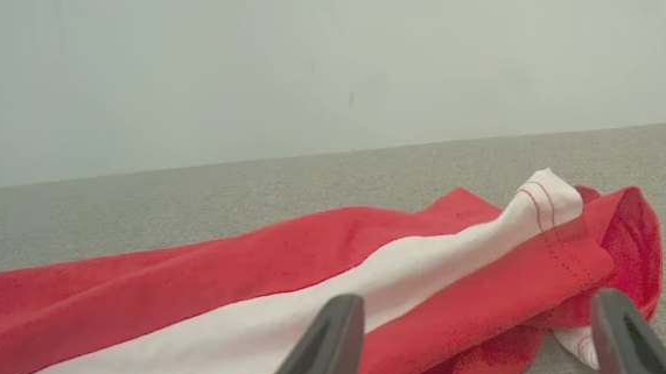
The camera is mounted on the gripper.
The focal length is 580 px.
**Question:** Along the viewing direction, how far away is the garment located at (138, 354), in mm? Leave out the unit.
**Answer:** 225

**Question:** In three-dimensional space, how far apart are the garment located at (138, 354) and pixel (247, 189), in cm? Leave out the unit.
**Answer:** 22.9

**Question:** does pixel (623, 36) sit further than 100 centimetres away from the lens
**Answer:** no

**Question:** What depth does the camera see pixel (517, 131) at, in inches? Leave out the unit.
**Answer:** 25.3

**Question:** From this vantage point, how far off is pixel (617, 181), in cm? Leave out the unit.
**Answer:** 34.6

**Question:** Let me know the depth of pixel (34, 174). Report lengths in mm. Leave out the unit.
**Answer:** 812

